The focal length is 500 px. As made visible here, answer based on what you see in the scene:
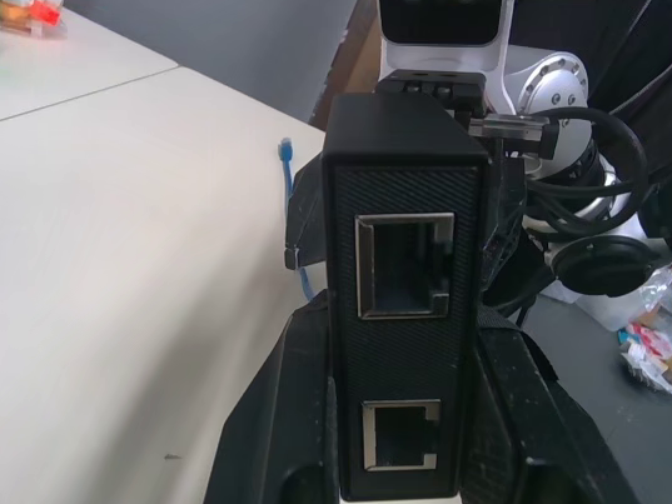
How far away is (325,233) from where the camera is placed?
0.071 metres

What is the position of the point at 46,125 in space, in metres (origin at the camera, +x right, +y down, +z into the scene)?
(-0.224, -0.098, 0.386)

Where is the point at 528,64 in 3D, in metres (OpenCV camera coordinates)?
(0.102, -0.100, 0.260)

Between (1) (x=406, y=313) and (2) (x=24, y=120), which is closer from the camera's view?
(1) (x=406, y=313)

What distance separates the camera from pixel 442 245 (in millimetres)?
69

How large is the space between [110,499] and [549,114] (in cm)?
25.3

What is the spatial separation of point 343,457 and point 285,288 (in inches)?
10.29

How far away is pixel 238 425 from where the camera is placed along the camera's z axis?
66mm

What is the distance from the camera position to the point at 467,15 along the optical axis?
157 mm

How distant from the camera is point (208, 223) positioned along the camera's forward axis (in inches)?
14.34

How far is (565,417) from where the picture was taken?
0.202 ft

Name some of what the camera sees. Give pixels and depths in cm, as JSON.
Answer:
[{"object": "small matte-black box", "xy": [406, 292], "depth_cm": 7.1}]

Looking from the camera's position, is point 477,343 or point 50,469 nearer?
point 477,343

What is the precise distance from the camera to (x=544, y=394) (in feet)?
0.213

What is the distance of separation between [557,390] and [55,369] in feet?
0.716

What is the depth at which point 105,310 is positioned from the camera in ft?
0.843

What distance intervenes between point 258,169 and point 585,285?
302 millimetres
